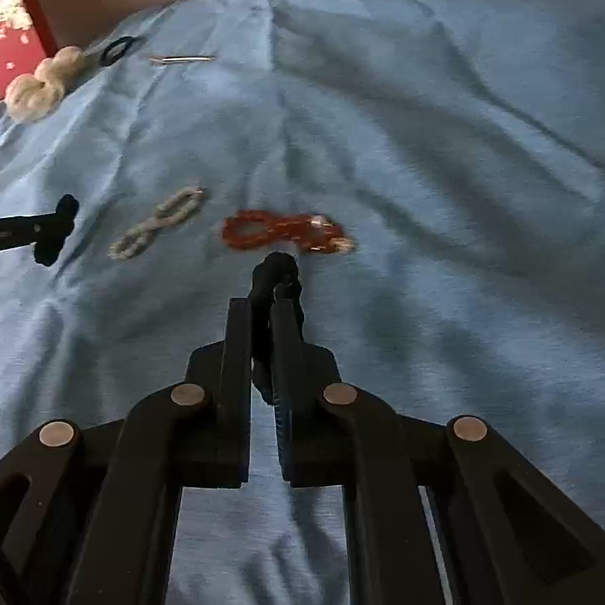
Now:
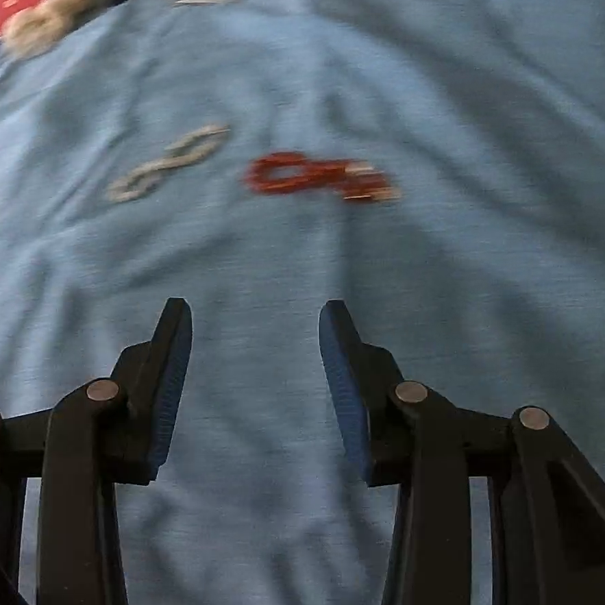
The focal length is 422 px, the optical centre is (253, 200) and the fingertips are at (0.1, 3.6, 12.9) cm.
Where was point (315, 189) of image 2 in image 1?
[280, 243]
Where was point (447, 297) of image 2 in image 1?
[392, 337]
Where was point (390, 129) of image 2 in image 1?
[347, 181]
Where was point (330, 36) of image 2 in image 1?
[294, 90]
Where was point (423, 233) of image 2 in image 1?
[372, 279]
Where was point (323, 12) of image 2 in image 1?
[287, 66]
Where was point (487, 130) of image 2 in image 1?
[435, 173]
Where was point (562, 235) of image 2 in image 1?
[505, 272]
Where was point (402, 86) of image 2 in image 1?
[358, 136]
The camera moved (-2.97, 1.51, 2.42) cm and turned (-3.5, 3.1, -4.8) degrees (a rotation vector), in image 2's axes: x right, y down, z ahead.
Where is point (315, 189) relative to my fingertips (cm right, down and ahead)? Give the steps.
Match in image 1: (280, 243)
Lens distortion: small
With the camera's turn undone = (280, 243) rotated by (3.5, -3.1, 4.8) degrees = (254, 218)
Parallax in x = 254 - 315 = -61 px
Pixels from centre = 254 - 253 = 1 px
Depth = (focal length × move right - pixels from centre × move ahead) / parallax = (422 × (-2.97) - 1 × 2.42) / (-61) = (-1253.34 - 2.42) / (-61) = -1255.76 / (-61) = 20.6 cm
Right of the camera = (x - centre x) × depth / focal length = (315 - 253) × 20.6 / 422 = 3.0 cm
Down from the camera = (y - centre y) × depth / focal length = (189 - 200) × 20.6 / 422 = -0.5 cm
Offset = (right, down, depth) - fingertips = (3.0, -0.5, 20.6) - (0.1, 3.6, 12.9) = (2.9, -4.1, 7.7) cm
Between the fingers? no
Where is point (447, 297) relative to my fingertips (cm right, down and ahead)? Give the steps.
Match in image 1: (392, 337)
Lens distortion: too large to triangulate
Depth by eye ≈ 15.2 cm
Right of the camera ≈ 7.7 cm
Down from the camera ≈ 3.9 cm
Offset = (right, down, depth) - fingertips = (7.7, 3.9, 15.2) - (0.1, 3.6, 12.9) = (7.6, 0.3, 2.3) cm
Between the fingers? no
